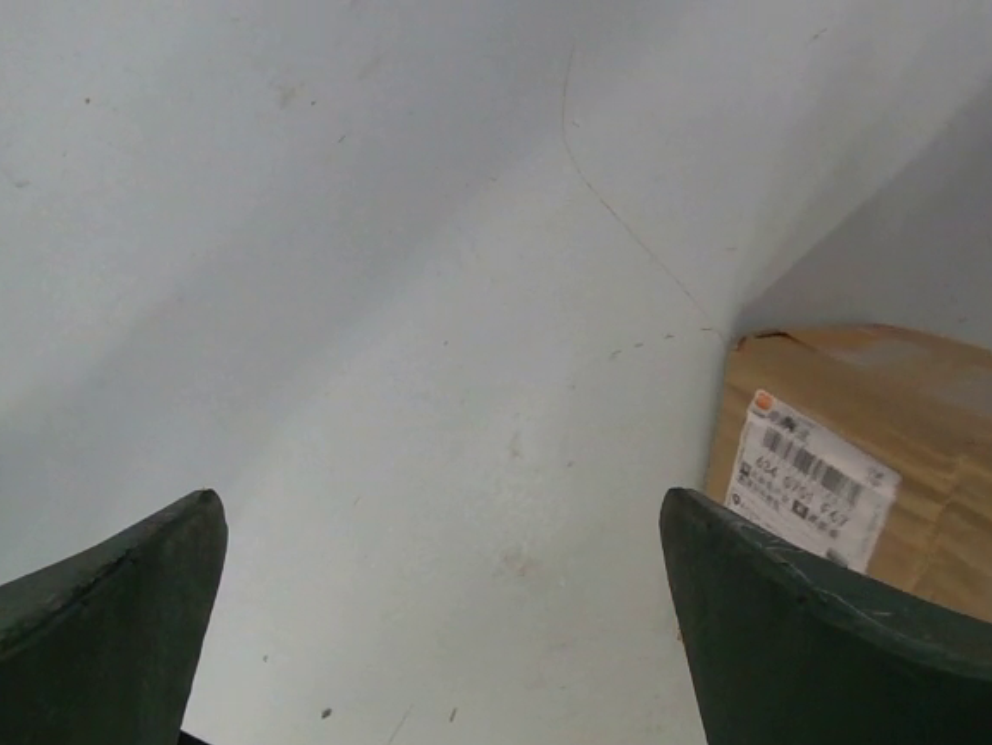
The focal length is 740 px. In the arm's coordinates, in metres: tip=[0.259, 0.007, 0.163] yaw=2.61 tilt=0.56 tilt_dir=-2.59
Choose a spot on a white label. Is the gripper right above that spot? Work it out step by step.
White label: pixel (810, 489)
Where the gripper would land: (332, 313)
Gap right in the image ≈ 0.169 m
Gap up in the image ≈ -0.063 m
Image right, in the arm's axes = (cos(yaw), sin(yaw)) = (cos(2.61), sin(2.61)) = (-0.862, 0.507)
Image up, in the arm's axes = (-sin(yaw), cos(yaw)) = (-0.507, -0.862)
Move = gap right · image right + gap up · image up = 0.169 · (-0.862, 0.507) + (-0.063) · (-0.507, -0.862) = (-0.114, 0.140) m
Goal = tip + move = (0.259, 0.007) + (-0.114, 0.140) = (0.145, 0.147) m
Distance to move = √((-0.114)² + 0.140²) = 0.181 m
Lined up (within 0.02 m)? 0.181 ≥ 0.02, so no
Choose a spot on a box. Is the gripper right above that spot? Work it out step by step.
Box: pixel (948, 465)
Where the gripper would land: (332, 313)
Gap right in the image ≈ 0.174 m
Gap up in the image ≈ -0.030 m
Image right, in the arm's axes = (cos(yaw), sin(yaw)) = (cos(2.61), sin(2.61)) = (-0.862, 0.507)
Image up, in the arm's axes = (-sin(yaw), cos(yaw)) = (-0.507, -0.862)
Move = gap right · image right + gap up · image up = 0.174 · (-0.862, 0.507) + (-0.030) · (-0.507, -0.862) = (-0.135, 0.114) m
Goal = tip + move = (0.259, 0.007) + (-0.135, 0.114) = (0.124, 0.121) m
Distance to move = √((-0.135)² + 0.114²) = 0.177 m
Lined up (within 0.02 m)? 0.177 ≥ 0.02, so no
